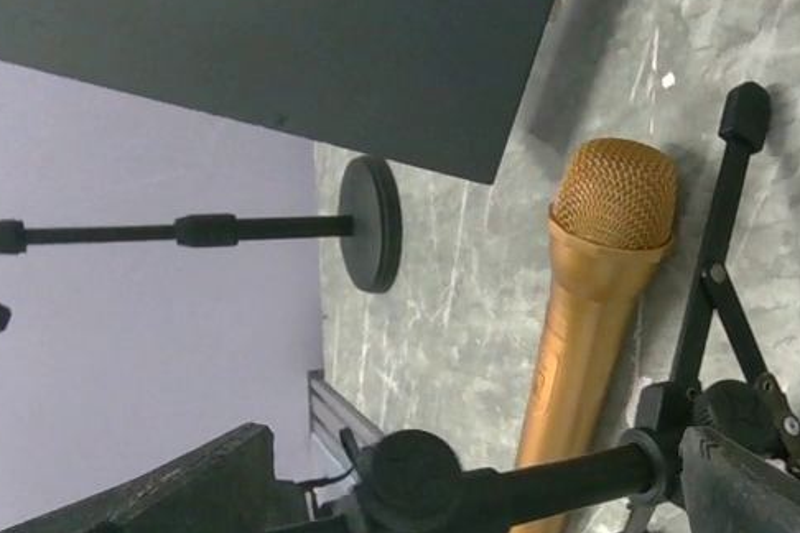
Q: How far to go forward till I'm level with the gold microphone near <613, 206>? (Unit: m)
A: approx. 0.121 meters
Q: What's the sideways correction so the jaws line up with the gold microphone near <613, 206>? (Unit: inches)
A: right 1.8 inches
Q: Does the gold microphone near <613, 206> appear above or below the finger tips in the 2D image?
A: above
